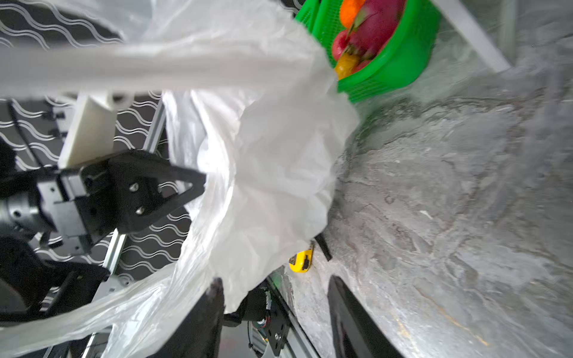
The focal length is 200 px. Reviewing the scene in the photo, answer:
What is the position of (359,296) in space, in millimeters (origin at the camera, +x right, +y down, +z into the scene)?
(118, 163, 282)

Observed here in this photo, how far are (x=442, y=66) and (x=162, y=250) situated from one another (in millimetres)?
790

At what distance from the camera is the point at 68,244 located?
15.5cm

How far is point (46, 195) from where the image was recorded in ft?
0.471

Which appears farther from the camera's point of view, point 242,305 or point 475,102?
point 242,305

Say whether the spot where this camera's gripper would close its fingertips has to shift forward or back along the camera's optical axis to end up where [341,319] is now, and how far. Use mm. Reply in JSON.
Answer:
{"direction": "back", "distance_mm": 17}

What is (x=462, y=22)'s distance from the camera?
0.573 ft

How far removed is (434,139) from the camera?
9.96 inches

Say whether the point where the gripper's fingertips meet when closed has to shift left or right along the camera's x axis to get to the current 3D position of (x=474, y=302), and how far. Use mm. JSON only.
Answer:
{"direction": "right", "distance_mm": 182}

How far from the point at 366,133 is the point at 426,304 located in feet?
0.812

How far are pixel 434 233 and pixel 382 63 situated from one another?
196 millimetres

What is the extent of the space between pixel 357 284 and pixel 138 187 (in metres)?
0.300

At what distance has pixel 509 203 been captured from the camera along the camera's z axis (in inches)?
7.09

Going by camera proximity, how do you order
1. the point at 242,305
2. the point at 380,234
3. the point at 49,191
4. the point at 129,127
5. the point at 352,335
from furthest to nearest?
the point at 129,127
the point at 242,305
the point at 380,234
the point at 49,191
the point at 352,335

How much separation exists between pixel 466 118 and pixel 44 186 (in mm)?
397

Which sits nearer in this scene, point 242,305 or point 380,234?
point 380,234

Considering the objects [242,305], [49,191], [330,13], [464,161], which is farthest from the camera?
[330,13]

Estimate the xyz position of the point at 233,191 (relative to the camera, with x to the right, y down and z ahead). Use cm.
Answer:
(-3.3, 1.3, 15.4)

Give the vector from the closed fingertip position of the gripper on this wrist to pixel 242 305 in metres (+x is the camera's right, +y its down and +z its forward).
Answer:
(-0.067, 0.202, 0.317)

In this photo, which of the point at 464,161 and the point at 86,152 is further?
the point at 464,161

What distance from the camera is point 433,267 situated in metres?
0.217

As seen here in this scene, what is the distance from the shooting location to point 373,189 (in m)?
0.313

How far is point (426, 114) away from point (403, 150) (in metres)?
0.052

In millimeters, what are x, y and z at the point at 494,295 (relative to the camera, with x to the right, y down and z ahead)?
(189, 98, 172)

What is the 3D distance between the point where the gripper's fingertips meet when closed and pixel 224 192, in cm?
8.1

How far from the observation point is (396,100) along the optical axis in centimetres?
32.2

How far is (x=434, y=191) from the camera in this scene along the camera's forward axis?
0.774 feet
